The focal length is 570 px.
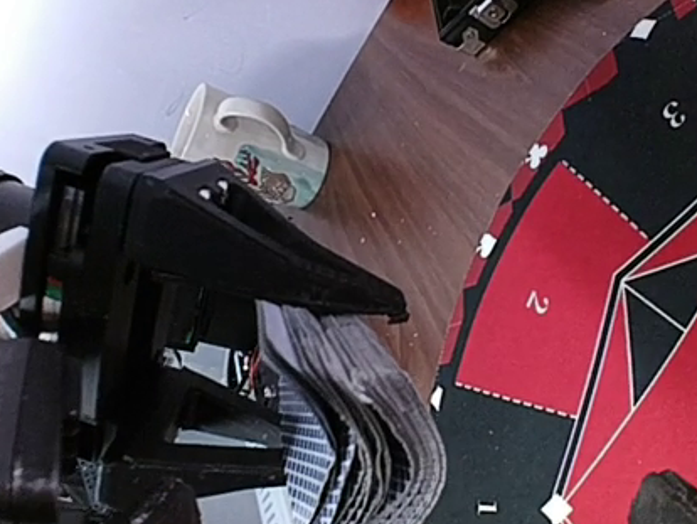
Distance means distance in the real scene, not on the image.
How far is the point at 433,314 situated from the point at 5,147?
22.54 inches

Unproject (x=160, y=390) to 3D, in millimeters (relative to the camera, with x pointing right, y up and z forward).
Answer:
(-63, -43, 183)

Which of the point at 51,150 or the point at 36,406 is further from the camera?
the point at 51,150

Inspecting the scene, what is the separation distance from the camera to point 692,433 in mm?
191

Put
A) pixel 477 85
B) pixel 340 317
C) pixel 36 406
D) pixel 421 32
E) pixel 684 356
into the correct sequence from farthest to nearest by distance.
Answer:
1. pixel 421 32
2. pixel 477 85
3. pixel 684 356
4. pixel 340 317
5. pixel 36 406

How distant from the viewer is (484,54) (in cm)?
37.9

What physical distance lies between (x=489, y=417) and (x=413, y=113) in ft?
0.83

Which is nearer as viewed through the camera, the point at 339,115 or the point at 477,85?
the point at 477,85

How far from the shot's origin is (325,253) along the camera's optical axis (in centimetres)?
16.8

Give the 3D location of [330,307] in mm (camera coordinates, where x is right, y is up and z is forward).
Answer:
(-5, -12, 151)

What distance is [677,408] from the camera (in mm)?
200

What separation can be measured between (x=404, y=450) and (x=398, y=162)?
13.22 inches

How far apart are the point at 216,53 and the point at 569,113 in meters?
0.44

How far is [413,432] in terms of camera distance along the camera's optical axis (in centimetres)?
13.0

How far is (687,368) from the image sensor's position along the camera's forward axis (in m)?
0.20

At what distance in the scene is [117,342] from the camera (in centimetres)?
14.2

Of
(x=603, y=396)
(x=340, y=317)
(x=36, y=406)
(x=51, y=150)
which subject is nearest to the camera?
(x=36, y=406)

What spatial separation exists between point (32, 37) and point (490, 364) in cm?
58.4

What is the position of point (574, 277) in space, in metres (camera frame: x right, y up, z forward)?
(0.110, -0.009, 0.265)

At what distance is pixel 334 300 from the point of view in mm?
151

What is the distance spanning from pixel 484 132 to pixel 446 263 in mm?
89

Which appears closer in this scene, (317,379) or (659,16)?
(317,379)

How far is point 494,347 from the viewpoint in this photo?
302 mm
